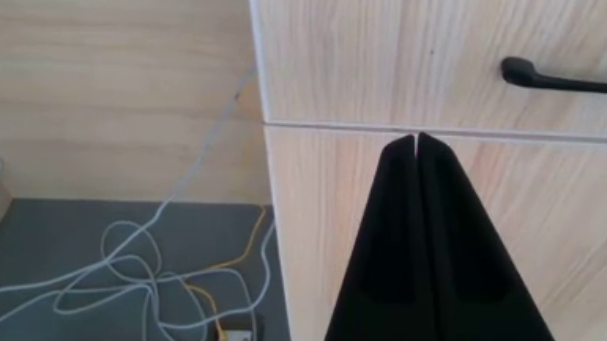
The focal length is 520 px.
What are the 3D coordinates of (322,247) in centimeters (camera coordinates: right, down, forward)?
(2.2, 7.1, 49.0)

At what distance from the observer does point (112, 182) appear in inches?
48.14

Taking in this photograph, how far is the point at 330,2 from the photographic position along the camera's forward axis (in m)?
0.304

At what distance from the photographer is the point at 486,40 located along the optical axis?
31.1cm

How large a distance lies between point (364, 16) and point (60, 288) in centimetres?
104.3

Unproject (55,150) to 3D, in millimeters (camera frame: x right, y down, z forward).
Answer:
(-484, -39, 1156)

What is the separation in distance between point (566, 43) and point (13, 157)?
114.5cm

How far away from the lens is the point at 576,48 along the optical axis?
30.9 cm

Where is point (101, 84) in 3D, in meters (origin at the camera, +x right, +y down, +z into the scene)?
(-0.345, -0.151, 1.002)

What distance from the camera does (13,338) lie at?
3.634 feet

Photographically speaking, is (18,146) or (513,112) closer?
(513,112)

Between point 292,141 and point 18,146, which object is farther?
point 18,146

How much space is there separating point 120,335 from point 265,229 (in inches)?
13.73

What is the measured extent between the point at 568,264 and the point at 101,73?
0.823 m

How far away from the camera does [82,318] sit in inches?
44.06

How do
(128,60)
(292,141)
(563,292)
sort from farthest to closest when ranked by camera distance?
(128,60) → (563,292) → (292,141)

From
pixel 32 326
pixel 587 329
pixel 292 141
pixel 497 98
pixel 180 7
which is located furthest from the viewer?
pixel 32 326

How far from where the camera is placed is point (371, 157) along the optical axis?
39.3 cm

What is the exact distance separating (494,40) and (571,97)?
0.077 meters

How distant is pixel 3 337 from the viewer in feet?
3.647

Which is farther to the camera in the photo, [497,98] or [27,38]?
[27,38]

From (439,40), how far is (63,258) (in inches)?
42.50

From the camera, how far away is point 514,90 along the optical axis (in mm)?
337
